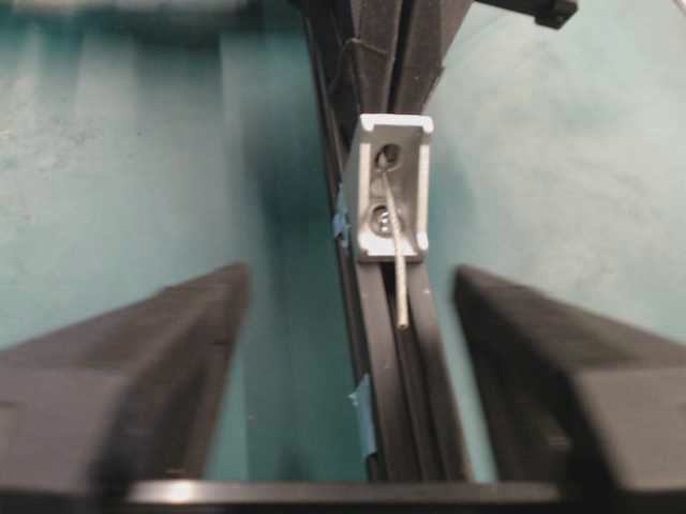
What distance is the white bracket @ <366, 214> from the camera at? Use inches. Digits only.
7.1
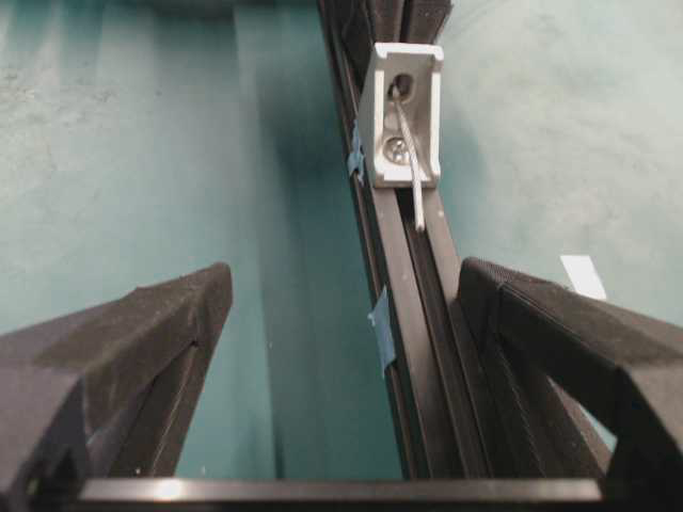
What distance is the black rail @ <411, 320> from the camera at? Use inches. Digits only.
6.3
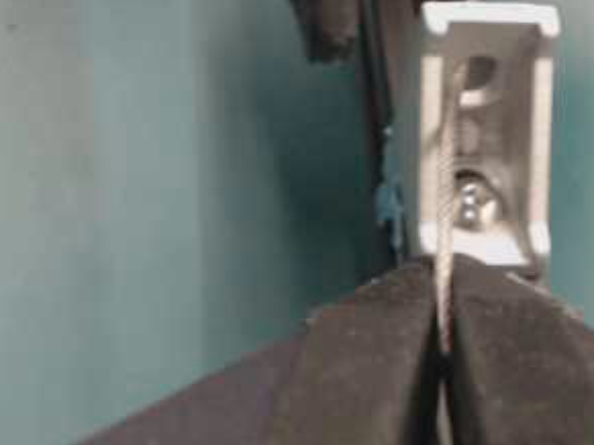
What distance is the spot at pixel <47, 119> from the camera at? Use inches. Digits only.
9.5
